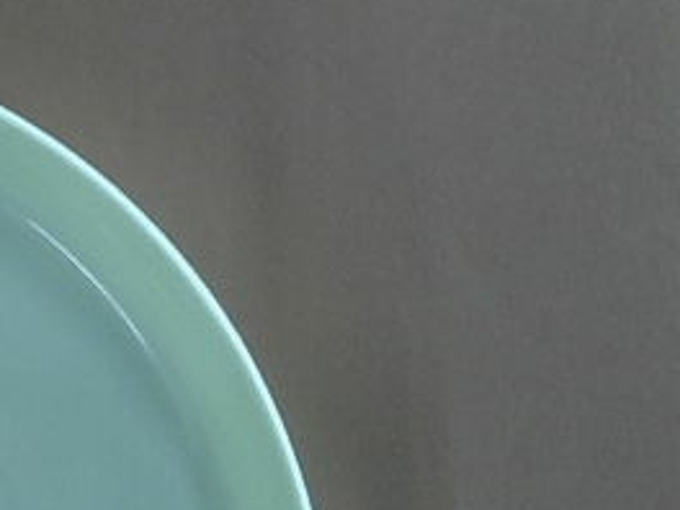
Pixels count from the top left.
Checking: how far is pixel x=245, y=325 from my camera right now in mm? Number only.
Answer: 191
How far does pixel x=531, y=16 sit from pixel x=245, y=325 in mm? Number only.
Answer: 69
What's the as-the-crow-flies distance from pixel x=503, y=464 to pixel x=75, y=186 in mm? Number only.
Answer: 80
